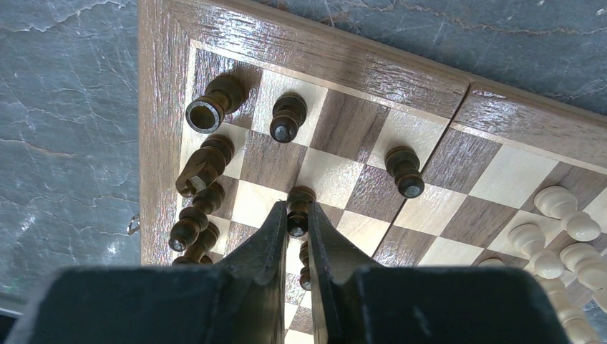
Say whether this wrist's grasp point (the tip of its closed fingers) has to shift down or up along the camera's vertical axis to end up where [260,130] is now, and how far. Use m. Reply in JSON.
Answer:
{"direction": "up", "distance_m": 0.038}

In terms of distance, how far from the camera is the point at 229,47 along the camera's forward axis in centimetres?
13.1

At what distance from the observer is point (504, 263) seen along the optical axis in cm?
18.3

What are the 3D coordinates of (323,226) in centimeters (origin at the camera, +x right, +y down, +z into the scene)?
(0.8, 1.9, 10.8)

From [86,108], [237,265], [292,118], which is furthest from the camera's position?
[86,108]

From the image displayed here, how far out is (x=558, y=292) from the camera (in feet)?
0.575

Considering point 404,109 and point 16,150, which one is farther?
point 16,150

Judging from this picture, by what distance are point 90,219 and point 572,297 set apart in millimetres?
336

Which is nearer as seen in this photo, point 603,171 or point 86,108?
point 603,171

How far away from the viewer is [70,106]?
0.592 ft

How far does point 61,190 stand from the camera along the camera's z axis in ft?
0.706

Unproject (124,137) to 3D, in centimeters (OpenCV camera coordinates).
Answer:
(-10.9, -2.2, 18.8)

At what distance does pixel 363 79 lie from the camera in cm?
13.3

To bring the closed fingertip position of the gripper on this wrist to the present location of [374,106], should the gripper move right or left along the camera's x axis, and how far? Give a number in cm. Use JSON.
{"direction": "right", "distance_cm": 3.4}

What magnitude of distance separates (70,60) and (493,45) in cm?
21.8

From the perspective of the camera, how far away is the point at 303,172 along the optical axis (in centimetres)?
16.0

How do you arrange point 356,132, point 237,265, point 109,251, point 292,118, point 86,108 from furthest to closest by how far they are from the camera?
point 109,251
point 86,108
point 356,132
point 292,118
point 237,265

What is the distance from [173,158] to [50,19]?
0.093 metres

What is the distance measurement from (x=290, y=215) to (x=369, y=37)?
9.3cm

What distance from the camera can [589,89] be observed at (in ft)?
0.498

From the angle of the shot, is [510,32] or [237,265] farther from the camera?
[510,32]

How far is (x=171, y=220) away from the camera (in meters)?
0.187

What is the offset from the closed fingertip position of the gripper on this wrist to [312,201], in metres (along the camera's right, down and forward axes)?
(0.007, -0.003, 0.006)

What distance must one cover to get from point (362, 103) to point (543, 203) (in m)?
0.105

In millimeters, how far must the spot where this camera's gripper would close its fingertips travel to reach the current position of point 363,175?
38

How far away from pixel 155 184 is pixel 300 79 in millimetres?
102

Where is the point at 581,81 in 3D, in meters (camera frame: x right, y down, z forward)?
(0.137, -0.045, 0.150)
